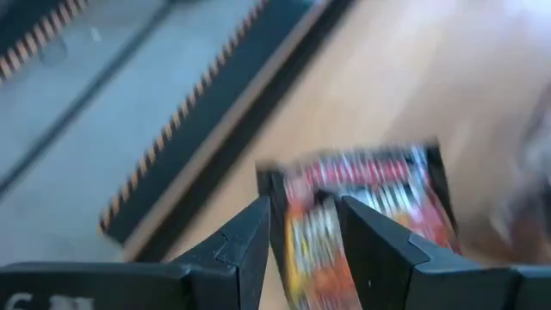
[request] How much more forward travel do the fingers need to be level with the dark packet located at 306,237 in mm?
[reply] around 62 mm
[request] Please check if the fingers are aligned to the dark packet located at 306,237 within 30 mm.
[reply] no
